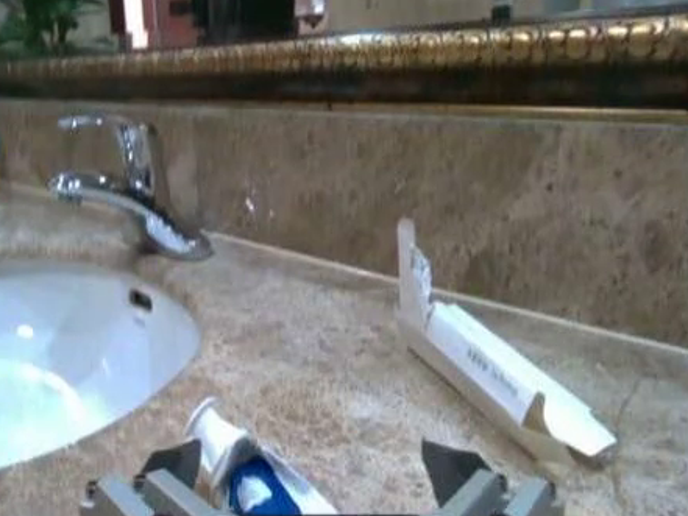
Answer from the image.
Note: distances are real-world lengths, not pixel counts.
| Euclidean distance the spot at pixel (673, 247) to the spot at pixel (150, 417) | 380 mm |
| the spot at pixel (596, 147) z distance from camera | 411 mm |
| larger camera distance the spot at pixel (489, 100) or the spot at pixel (457, 424) | the spot at pixel (489, 100) |
| distance to the spot at pixel (237, 109) minus distance to the spot at pixel (150, 417) | 285 mm |
